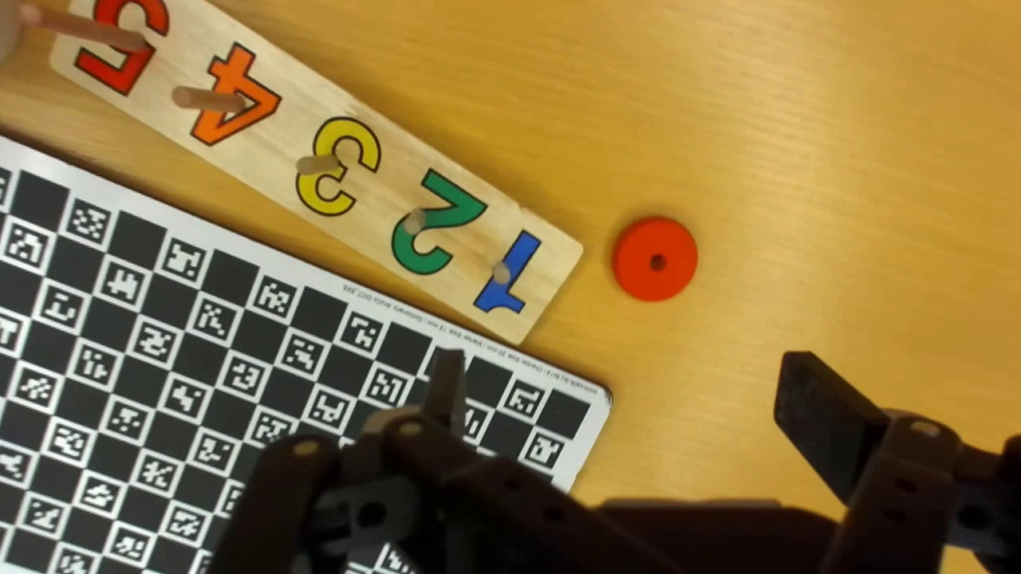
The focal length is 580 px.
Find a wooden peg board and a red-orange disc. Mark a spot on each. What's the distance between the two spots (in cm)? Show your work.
Wooden peg board: pixel (303, 118), depth ≈ 23.0 cm
Red-orange disc: pixel (657, 249), depth ≈ 25.0 cm
Offset across the image ≈ 15.3 cm
Depth offset = 25.0 − 23.0 = 2.0 cm
Total distance = √(offset across the image² + depth offset²) = √(15.3² + 2.0²) = 15.4 cm
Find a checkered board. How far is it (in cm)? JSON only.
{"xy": [193, 347], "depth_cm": 25.8}
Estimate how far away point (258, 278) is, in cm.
25.2
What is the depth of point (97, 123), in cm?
23.9
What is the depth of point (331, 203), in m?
0.240
